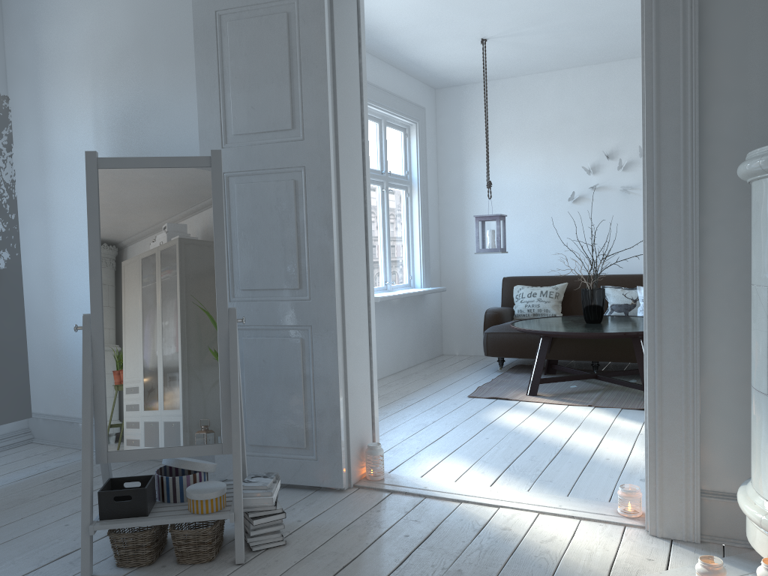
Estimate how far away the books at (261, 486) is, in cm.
253.8
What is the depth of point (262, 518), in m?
2.531
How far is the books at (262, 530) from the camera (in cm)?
254.9
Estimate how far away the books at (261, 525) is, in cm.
255.6
